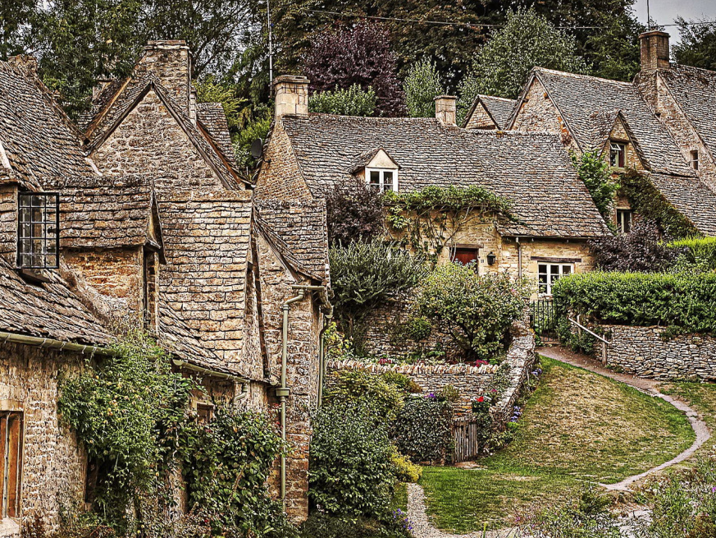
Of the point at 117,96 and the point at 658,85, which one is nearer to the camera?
the point at 117,96

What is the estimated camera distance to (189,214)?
22.9 metres

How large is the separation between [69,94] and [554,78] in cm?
2992

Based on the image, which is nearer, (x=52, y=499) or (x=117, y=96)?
(x=52, y=499)

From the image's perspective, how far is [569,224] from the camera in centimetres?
4926

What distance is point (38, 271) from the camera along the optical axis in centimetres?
1660

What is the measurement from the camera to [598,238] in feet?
161

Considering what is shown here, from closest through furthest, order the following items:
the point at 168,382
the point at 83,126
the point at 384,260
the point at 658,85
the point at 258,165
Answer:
the point at 168,382 → the point at 83,126 → the point at 384,260 → the point at 258,165 → the point at 658,85

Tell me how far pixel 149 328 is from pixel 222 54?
4727cm

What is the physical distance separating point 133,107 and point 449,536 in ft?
34.6

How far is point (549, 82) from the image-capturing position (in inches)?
2302

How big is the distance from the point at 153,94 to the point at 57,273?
644cm

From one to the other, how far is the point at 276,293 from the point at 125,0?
15923mm

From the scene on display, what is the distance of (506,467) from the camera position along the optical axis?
105 ft

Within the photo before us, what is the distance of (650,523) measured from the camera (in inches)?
590

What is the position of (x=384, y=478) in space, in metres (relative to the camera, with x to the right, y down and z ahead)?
(0.54, 4.43, 26.28)

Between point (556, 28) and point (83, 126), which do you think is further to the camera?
point (556, 28)

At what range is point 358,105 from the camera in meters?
58.9

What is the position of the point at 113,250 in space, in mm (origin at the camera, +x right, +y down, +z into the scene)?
(-3659, -269, 18150)

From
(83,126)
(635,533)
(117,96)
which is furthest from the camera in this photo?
(83,126)

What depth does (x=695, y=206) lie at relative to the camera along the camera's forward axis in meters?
54.4

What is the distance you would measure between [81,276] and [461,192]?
30128 mm

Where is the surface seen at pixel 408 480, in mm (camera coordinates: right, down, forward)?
(1178, 5060, 29811)
